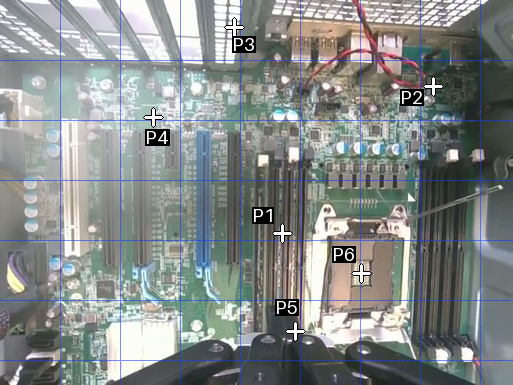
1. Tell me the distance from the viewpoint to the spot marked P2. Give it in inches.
It's 9.2 in away.
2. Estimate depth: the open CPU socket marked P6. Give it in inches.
It's 9.2 in away.
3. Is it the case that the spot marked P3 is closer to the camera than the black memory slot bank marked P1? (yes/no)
yes
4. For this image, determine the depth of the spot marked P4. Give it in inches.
Roughly 8.3 in.
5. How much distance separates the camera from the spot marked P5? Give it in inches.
Somewhere near 4.8 in.
